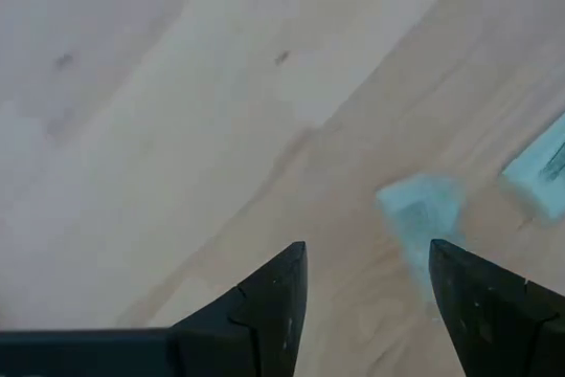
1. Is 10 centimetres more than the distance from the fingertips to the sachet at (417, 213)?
yes
